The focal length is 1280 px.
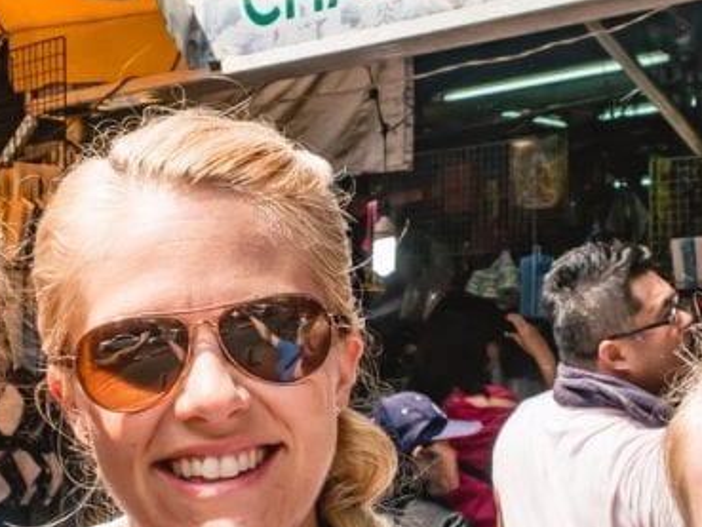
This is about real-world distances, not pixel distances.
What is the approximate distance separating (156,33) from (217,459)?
412 cm

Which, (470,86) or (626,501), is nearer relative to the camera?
(626,501)

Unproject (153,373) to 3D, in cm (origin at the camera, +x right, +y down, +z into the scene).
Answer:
(-26, 15, 169)

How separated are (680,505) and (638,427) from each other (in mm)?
2429

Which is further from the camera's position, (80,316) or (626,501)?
(626,501)

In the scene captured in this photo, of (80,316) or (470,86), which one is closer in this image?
(80,316)

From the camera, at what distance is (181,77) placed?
5289 mm

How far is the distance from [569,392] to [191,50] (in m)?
2.20

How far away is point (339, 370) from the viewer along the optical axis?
1.82 metres

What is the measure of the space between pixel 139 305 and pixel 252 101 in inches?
160

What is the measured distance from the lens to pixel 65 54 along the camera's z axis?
5.71 meters

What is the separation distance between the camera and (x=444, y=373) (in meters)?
5.80

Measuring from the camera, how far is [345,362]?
1840mm

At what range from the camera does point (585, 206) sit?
19.3ft

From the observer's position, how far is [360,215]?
6.10 m

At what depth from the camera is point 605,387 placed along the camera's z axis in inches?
152

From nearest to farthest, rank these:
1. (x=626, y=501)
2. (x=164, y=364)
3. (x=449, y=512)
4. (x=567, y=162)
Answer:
(x=164, y=364) < (x=626, y=501) < (x=449, y=512) < (x=567, y=162)

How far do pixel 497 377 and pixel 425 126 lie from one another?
1.30 metres

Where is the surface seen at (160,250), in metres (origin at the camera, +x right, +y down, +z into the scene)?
(-0.26, -0.02, 1.74)

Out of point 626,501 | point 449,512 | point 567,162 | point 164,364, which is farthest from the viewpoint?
point 567,162

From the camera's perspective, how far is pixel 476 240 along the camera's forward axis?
6.10 metres

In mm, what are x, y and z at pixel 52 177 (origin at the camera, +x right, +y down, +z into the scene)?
(-1229, -348, 5306)

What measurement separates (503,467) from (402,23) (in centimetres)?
155
